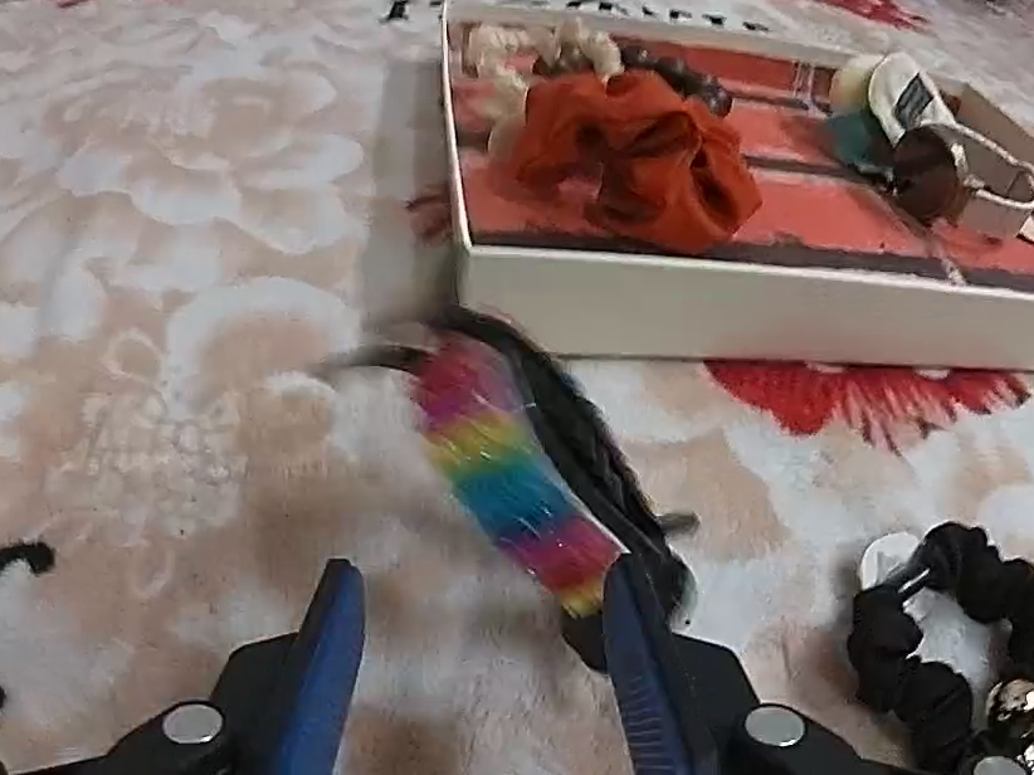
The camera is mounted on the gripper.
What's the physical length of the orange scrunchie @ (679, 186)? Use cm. I make the orange scrunchie @ (679, 186) about 8.7 centimetres.
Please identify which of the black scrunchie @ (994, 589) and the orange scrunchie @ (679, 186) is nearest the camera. It looks like the black scrunchie is nearer.
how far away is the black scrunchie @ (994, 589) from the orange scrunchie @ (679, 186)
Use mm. About 159 millimetres, straight-line.
